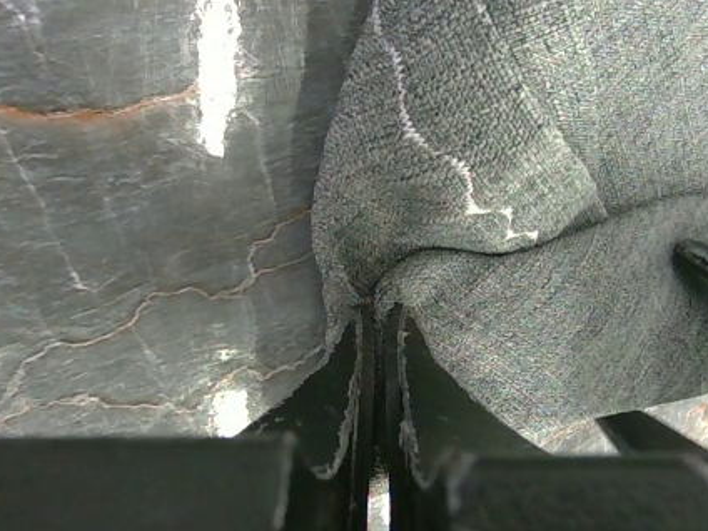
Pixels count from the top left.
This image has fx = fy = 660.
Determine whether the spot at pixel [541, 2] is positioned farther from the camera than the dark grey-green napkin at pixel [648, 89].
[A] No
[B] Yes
[A]
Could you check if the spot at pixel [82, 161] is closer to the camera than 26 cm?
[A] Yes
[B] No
[A]
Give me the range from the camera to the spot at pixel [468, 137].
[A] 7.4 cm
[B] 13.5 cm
[B]
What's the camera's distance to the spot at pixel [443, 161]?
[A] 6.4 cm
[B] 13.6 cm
[B]
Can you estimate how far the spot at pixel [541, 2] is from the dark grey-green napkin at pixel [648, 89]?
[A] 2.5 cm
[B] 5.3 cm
[B]
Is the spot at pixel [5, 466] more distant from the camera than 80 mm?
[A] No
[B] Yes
[A]
